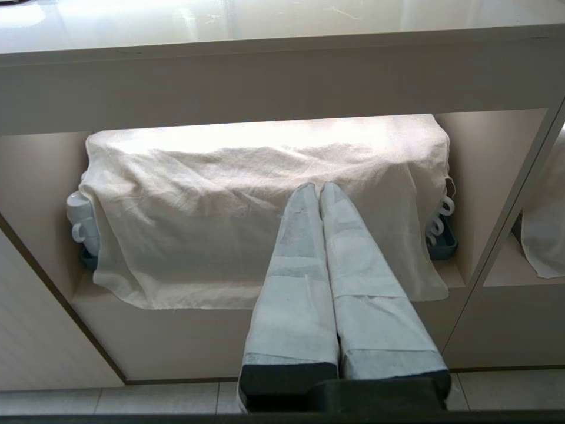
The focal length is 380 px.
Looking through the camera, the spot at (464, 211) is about 76.2 centimetres away.
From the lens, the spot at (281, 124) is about 81.8 centimetres away.
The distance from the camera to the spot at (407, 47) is 43.9 centimetres.
